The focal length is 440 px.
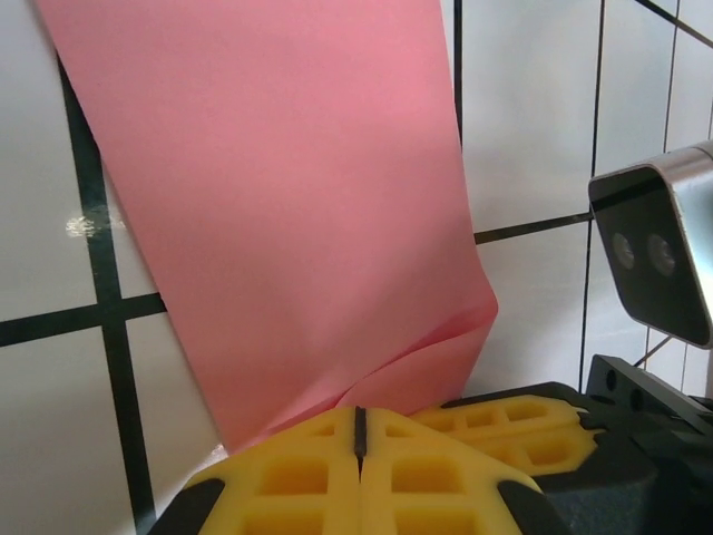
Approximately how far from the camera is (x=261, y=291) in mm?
96

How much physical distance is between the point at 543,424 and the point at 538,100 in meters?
0.12

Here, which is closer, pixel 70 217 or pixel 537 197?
pixel 70 217

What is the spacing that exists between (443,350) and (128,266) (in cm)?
9.1

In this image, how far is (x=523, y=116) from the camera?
0.511 ft

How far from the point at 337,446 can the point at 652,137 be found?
0.854 feet

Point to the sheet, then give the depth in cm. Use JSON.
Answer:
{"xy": [301, 200], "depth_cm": 10.0}

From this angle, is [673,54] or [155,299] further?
[673,54]

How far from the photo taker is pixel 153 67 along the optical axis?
0.08 m

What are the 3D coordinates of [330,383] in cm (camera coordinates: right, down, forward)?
(-0.6, 2.9, 11.3)

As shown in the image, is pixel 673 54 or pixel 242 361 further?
pixel 673 54

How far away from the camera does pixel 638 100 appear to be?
22.4 centimetres

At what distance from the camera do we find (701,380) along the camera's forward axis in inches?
16.01

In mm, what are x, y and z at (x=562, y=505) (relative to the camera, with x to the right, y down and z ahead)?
(39, 44, 82)

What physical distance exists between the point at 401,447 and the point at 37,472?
0.06 m

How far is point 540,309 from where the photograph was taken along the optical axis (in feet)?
0.60

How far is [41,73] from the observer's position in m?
0.07

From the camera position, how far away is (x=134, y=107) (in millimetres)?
76
